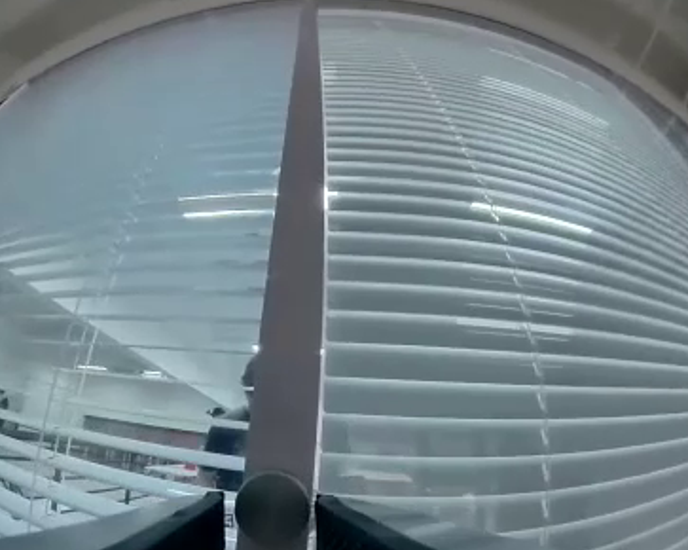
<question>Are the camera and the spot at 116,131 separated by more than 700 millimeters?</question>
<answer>No</answer>
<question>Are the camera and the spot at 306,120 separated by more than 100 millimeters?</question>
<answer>Yes</answer>
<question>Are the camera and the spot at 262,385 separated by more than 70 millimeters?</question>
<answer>Yes</answer>
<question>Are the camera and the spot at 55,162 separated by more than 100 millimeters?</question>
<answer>Yes</answer>
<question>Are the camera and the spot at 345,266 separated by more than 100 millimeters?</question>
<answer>Yes</answer>
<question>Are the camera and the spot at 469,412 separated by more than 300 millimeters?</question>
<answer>No</answer>
